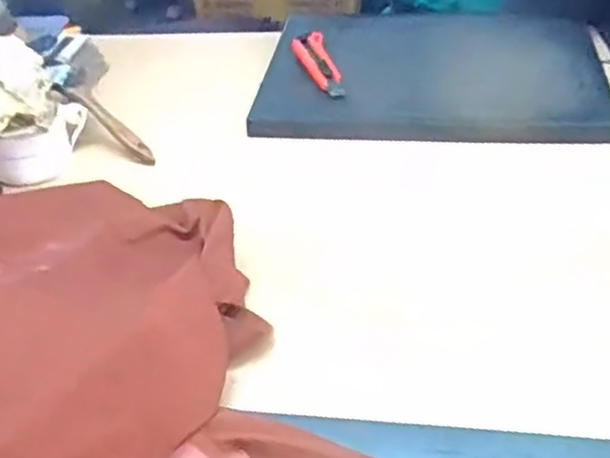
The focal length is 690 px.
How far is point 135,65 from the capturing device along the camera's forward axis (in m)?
0.875

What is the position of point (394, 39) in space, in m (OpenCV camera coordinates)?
(0.112, -0.239, 0.876)

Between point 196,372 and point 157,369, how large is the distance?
2.8 cm

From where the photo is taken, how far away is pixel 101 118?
2.450ft

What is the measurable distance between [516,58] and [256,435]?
0.567 m

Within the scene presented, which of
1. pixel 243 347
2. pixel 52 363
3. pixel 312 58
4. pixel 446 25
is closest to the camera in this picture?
pixel 52 363

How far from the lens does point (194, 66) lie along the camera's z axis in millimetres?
865

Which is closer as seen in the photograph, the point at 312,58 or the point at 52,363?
the point at 52,363

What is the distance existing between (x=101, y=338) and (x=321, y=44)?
507mm

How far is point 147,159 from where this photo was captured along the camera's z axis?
0.746m

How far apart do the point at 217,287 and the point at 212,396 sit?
8.7 centimetres

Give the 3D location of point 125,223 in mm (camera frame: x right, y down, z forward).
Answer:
(-161, -5, 622)

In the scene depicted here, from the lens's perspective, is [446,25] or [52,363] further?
[446,25]

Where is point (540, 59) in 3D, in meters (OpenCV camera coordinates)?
(0.274, -0.198, 0.811)

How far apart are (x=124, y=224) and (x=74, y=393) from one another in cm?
20.7

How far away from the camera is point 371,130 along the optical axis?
76.6 centimetres

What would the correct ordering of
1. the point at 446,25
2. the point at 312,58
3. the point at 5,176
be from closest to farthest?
the point at 5,176
the point at 312,58
the point at 446,25

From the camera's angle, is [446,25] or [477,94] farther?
[446,25]

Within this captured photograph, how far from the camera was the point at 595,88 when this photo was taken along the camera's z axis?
29.79 inches

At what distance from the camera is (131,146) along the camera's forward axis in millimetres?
749

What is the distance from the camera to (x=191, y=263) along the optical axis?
533 mm

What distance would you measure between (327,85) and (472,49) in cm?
19.3

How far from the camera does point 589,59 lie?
31.61 inches
